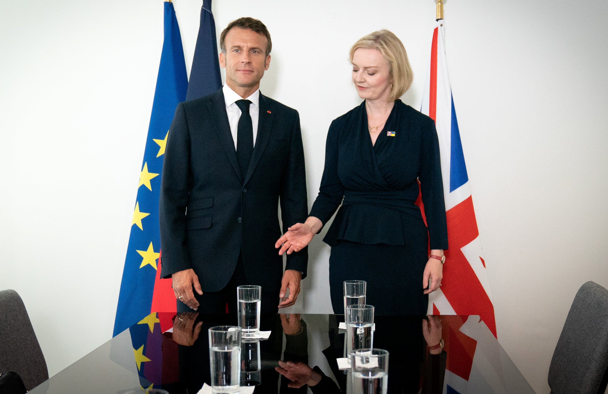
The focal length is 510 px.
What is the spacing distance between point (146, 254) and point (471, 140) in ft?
6.60

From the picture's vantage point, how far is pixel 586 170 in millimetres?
3032

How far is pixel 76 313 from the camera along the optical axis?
10.4ft

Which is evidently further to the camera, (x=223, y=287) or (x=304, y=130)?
(x=304, y=130)

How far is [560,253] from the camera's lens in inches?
120

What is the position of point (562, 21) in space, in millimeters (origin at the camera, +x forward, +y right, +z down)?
(3034, 1531, -1041)

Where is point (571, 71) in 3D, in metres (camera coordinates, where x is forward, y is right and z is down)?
(3.03, 1.58, -0.74)

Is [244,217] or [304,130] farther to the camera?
[304,130]

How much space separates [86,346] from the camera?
10.3 ft

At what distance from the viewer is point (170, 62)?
9.98 feet

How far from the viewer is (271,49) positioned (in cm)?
274

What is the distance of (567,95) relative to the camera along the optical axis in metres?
3.04

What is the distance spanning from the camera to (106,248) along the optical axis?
3.15 m

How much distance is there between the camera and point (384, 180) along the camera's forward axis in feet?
7.68

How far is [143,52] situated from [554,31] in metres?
2.47

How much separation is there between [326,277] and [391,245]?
2.89 ft

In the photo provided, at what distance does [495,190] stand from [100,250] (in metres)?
2.41

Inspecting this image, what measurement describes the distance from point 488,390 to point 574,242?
224cm

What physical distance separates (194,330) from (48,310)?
1978 mm

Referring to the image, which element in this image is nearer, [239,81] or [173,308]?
[239,81]

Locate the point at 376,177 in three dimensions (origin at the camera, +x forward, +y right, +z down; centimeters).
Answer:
(234, 33, -9)
